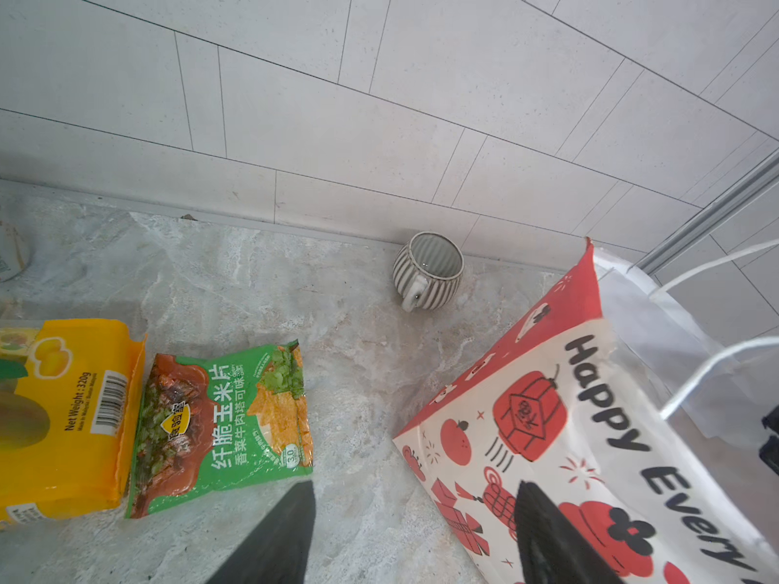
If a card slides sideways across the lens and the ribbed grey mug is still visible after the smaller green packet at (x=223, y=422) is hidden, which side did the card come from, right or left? left
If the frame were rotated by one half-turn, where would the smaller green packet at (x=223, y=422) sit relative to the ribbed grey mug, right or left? right
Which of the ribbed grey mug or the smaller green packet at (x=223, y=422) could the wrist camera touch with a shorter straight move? the smaller green packet
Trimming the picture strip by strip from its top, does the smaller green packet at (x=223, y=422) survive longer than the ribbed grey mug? yes
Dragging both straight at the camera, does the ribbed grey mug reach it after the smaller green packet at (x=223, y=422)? yes
